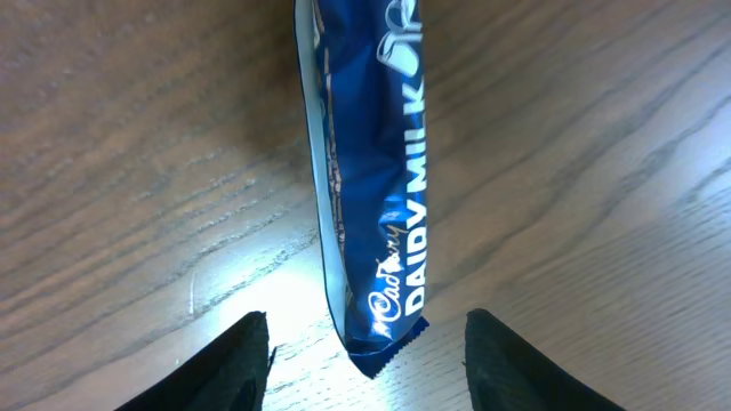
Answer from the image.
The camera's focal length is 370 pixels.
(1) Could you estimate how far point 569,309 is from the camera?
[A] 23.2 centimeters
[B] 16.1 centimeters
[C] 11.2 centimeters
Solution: B
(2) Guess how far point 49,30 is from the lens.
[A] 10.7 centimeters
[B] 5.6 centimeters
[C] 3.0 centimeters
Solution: A
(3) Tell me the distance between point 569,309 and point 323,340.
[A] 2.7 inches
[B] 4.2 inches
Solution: B
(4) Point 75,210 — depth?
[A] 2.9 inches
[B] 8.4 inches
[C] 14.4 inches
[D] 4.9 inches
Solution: D
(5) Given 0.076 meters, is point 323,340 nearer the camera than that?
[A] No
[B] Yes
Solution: A
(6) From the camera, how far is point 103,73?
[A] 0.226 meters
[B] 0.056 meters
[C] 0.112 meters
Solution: C
